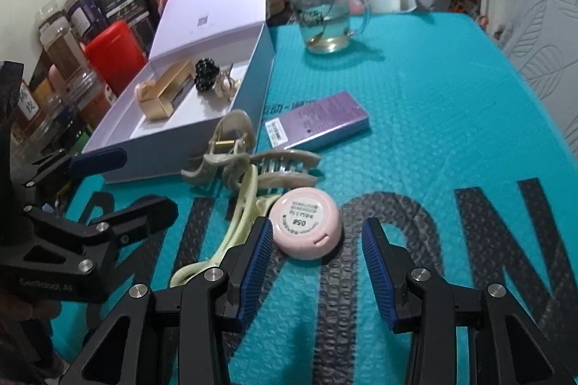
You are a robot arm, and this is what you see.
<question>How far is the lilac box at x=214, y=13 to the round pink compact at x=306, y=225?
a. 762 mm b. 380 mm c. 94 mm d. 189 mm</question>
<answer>b. 380 mm</answer>
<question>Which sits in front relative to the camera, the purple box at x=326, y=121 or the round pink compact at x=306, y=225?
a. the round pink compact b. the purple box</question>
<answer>a. the round pink compact</answer>
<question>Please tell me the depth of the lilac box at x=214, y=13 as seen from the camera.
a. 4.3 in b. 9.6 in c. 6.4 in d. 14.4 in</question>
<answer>d. 14.4 in</answer>
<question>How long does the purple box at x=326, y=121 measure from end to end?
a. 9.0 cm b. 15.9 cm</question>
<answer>a. 9.0 cm</answer>
